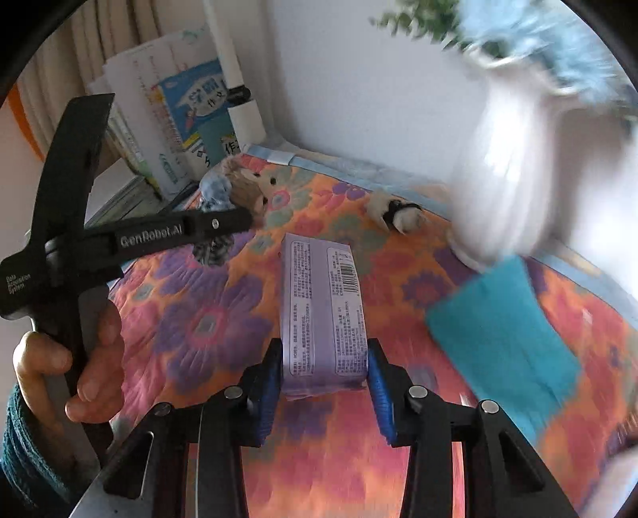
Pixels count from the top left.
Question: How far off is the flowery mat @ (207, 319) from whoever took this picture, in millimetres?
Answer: Estimated at 191 millimetres.

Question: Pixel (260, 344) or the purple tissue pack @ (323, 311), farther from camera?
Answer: The more distant is pixel (260, 344).

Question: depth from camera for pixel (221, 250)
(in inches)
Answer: Depth: 7.1 inches.

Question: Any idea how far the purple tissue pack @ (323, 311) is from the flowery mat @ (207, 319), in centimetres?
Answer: They're about 12.5 centimetres apart.

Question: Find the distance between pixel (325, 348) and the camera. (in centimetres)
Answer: That's 10.8 centimetres.

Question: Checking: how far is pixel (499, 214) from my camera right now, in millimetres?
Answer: I'd estimate 128 millimetres.

